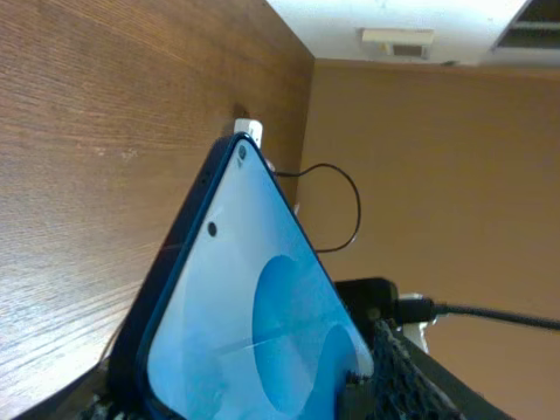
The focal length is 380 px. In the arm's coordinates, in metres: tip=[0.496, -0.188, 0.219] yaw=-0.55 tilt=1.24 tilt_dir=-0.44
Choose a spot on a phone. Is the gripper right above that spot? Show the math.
Phone: at (240, 345)
Going straight down, the gripper lands at: (251, 337)
Offset right in the picture ~ -0.005 m
Offset up in the picture ~ 0.000 m
Picture right, in the arm's axes = (cos(yaw), sin(yaw)) = (cos(-0.55), sin(-0.55)) = (0.853, -0.523)
Picture up, in the arm's axes = (-sin(yaw), cos(yaw)) = (0.523, 0.853)
Move = offset right * picture right + offset up * picture up = -0.005 * (0.853, -0.523) + 0.000 * (0.523, 0.853) = (-0.004, 0.003) m
Goal = tip + move = (0.496, -0.188) + (-0.004, 0.003) = (0.492, -0.185) m
Distance to move = sqrt((-0.004)**2 + 0.003**2) = 0.005 m
Lined up (within 0.02 m)? 0.005 < 0.02, so yes
